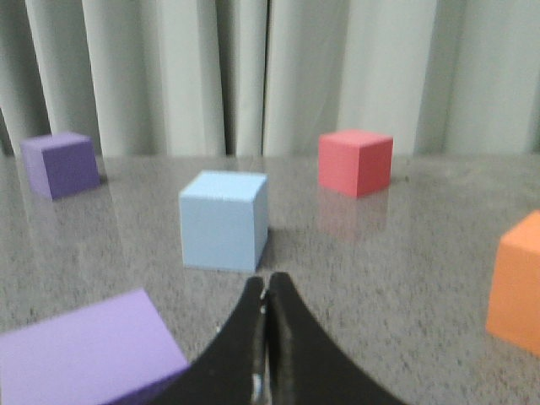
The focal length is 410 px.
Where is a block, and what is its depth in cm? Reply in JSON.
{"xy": [224, 204], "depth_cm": 31.4}
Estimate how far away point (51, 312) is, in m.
0.286
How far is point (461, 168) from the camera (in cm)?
56.4
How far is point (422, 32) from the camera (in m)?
0.568
